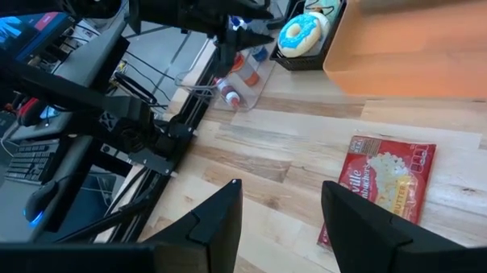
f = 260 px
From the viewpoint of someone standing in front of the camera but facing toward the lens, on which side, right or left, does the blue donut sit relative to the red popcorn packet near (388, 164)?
right
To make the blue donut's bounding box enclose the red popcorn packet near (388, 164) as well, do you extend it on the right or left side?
right
